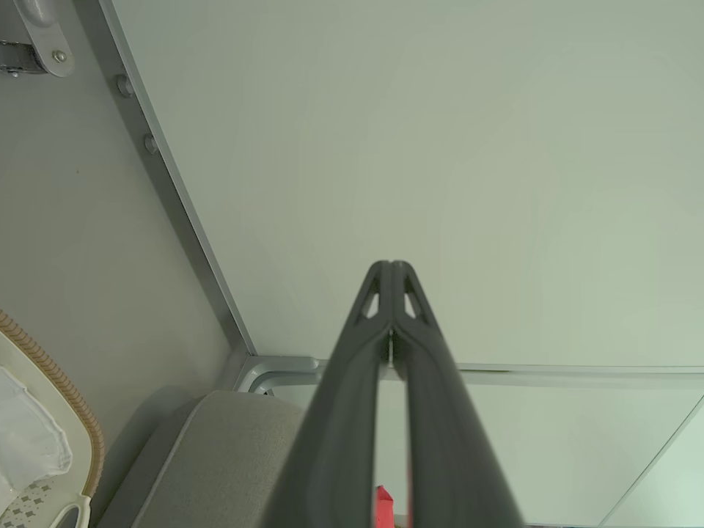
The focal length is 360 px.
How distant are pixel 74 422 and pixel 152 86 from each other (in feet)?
1.580

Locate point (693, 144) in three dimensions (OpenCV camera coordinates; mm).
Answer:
(493, -173, 456)

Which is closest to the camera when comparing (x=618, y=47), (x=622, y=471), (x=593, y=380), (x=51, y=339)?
(x=618, y=47)

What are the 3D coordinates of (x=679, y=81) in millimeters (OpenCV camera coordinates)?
(435, -244, 417)

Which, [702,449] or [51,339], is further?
[702,449]

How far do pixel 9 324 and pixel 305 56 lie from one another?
0.459m

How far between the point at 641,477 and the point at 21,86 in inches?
64.10

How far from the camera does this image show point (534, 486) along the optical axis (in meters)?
1.100

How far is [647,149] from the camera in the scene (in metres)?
0.476

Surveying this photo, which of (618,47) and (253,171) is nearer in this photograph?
(618,47)

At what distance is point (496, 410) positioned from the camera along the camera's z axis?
898mm

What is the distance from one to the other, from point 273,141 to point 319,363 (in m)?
0.557

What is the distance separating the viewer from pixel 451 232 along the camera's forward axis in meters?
0.634

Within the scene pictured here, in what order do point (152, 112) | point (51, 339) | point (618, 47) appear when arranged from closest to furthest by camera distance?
point (618, 47), point (51, 339), point (152, 112)

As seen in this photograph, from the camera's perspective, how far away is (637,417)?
0.825 meters

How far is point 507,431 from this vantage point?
94.6 centimetres

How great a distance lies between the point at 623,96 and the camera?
0.444 meters

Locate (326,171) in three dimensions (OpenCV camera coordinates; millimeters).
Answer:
(-41, -158, 604)

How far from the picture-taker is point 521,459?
1.013 meters

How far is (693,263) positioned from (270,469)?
0.793 m

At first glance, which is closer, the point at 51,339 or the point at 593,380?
the point at 51,339

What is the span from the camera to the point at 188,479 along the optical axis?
1.893 feet

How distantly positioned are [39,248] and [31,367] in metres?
0.215
